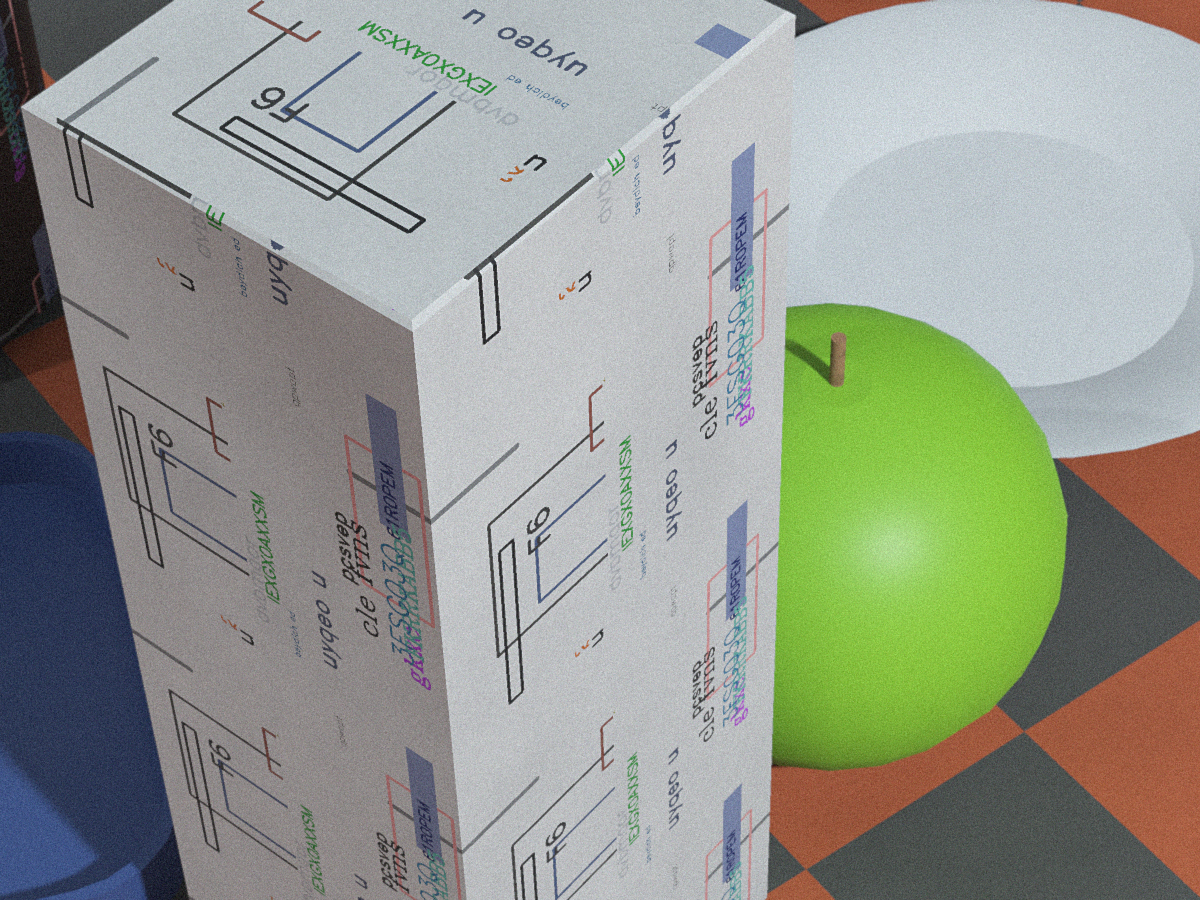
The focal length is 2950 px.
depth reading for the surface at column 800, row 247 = 61.2 centimetres.
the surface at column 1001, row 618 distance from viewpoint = 48.5 centimetres.
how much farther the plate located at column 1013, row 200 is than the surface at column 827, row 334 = 12.7 centimetres.
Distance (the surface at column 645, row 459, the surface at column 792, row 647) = 9.4 centimetres.
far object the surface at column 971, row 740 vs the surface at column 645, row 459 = The surface at column 971, row 740.
